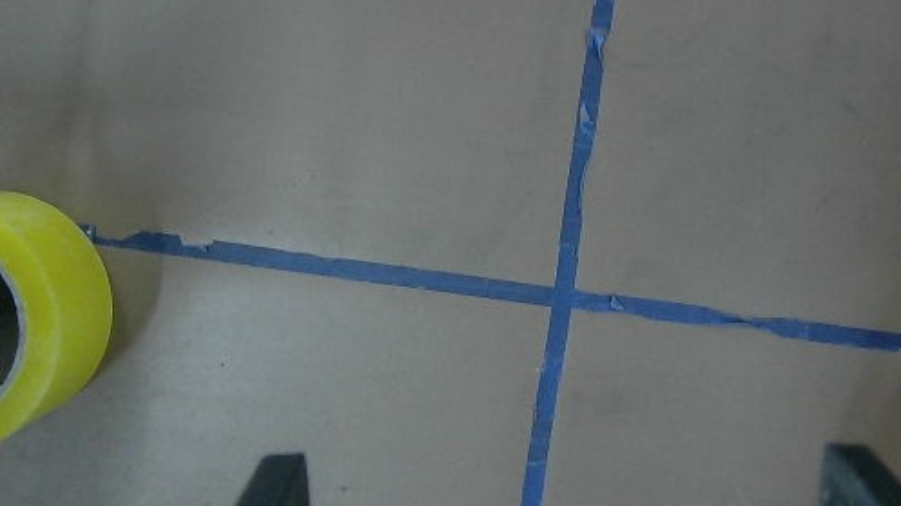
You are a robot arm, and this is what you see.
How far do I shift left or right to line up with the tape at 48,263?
Left 8.2 in.
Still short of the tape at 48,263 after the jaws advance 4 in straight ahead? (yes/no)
Yes.
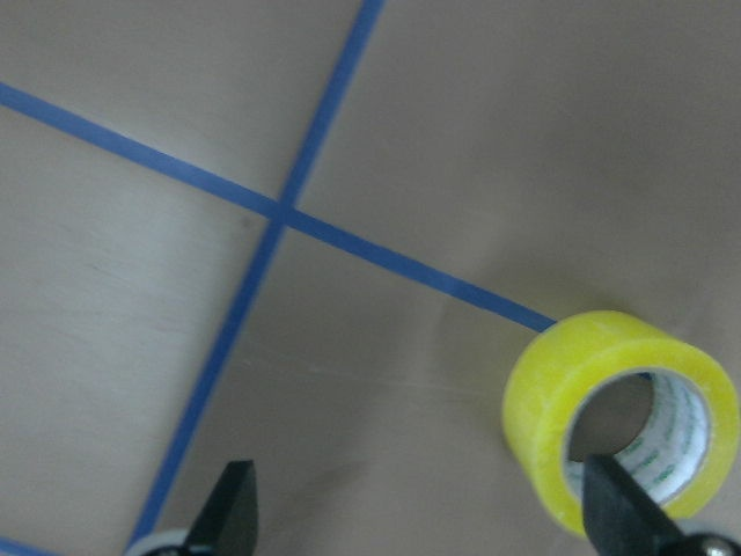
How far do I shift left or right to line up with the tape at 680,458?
Right 6.1 in.
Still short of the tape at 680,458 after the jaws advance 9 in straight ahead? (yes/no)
No.
